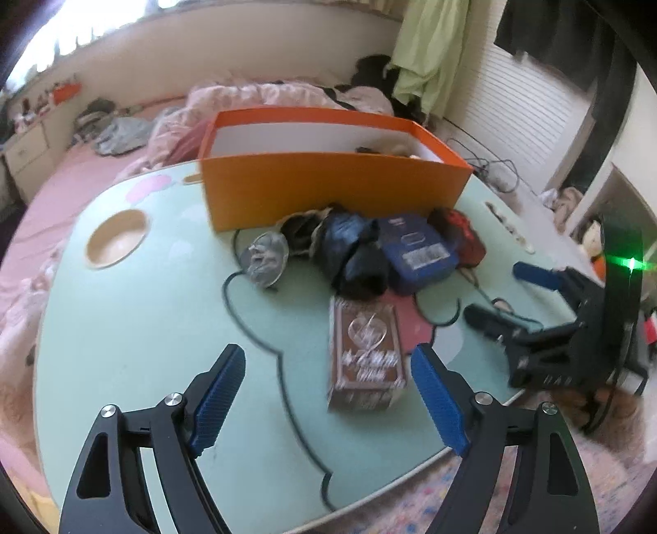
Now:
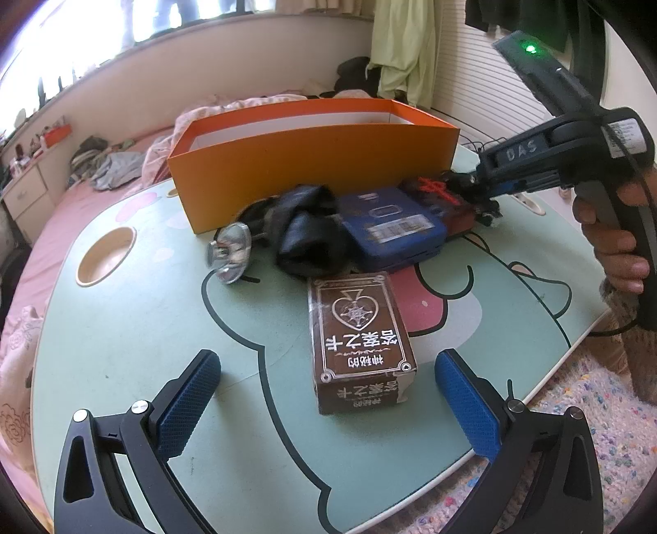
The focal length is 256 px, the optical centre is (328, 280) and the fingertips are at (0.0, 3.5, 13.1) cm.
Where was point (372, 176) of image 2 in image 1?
[397, 200]
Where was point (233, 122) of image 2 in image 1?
[259, 118]
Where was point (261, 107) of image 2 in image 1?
[291, 108]
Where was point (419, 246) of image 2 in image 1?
[436, 274]
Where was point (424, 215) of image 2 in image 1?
[443, 245]
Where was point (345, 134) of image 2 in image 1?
[380, 164]
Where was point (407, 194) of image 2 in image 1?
[431, 224]
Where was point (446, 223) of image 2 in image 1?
[461, 254]
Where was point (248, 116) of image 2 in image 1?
[276, 116]
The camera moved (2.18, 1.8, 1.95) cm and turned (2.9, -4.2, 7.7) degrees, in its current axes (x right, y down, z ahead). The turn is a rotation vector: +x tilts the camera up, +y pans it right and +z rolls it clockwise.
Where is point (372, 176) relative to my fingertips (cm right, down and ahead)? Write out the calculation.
Match in image 1: (397, 200)
Lens distortion: too large to triangulate
Depth ≈ 18.8 cm
Right of the camera ≈ 3.5 cm
Down from the camera ≈ -8.2 cm
From the fingertips = (right, down, depth) - fingertips = (3.5, -8.2, 18.8) - (0.0, 3.5, 13.1) = (3.5, -11.7, 5.7) cm
Between the fingers? no
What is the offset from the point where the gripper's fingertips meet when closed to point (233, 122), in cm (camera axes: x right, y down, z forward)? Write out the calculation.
Match in image 1: (259, 118)
Lens distortion: too large to triangulate
Depth ≈ 22.1 cm
Right of the camera ≈ -10.2 cm
Down from the camera ≈ -16.9 cm
From the fingertips = (right, down, depth) - fingertips = (-10.2, -16.9, 22.1) - (0.0, 3.5, 13.1) = (-10.2, -20.4, 9.0) cm
Between the fingers? no
